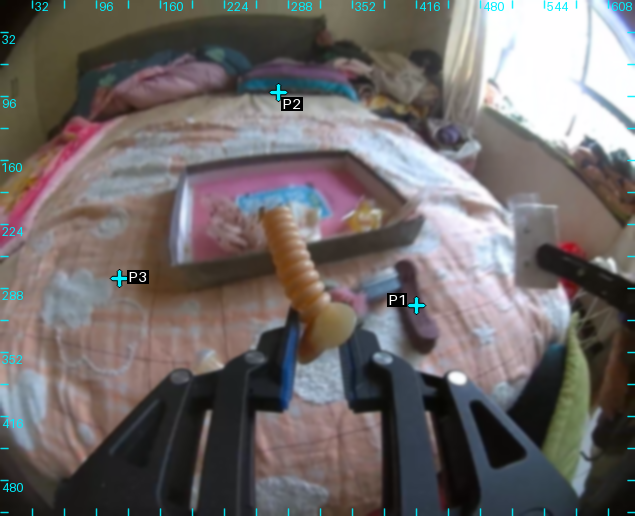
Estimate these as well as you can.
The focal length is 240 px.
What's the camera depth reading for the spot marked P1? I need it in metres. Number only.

0.247

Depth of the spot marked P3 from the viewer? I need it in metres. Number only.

0.214

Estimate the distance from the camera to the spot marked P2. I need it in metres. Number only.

1.004

